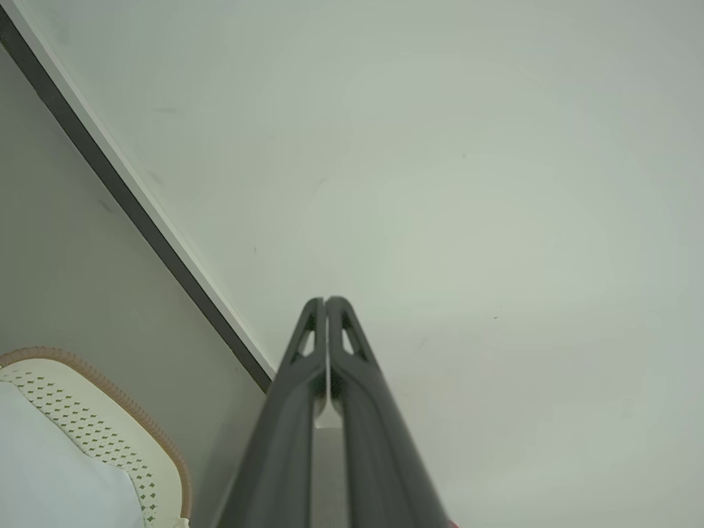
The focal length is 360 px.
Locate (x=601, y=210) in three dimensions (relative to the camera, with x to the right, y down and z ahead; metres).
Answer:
(0.434, -0.092, 0.656)

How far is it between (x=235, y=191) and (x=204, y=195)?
0.061m

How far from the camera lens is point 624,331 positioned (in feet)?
2.591

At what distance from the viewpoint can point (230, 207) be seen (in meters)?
0.661

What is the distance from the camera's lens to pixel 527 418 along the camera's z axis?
945 mm

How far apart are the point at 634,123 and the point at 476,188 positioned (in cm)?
24.6

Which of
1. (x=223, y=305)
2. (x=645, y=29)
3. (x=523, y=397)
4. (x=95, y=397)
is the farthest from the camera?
(x=523, y=397)

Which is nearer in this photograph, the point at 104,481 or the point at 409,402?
the point at 104,481

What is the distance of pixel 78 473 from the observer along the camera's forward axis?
382 mm

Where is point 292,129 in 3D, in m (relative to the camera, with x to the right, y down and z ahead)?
(-0.099, -0.221, 0.589)

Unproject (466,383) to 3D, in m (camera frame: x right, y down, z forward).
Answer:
(0.279, 0.292, 0.886)

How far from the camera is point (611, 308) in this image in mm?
762

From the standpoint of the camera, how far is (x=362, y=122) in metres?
0.585

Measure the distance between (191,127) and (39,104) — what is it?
262 millimetres

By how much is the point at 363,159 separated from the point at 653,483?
1.311m

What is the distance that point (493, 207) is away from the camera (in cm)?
65.7

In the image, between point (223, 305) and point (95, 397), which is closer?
point (95, 397)

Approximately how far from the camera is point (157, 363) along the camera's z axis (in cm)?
63.0

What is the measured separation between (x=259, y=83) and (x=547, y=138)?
463mm

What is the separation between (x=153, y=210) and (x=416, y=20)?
545 mm

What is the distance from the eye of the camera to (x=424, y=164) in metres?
0.618

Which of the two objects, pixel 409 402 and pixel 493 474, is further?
pixel 493 474

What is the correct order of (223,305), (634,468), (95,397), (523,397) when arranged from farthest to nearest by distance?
(634,468)
(523,397)
(223,305)
(95,397)
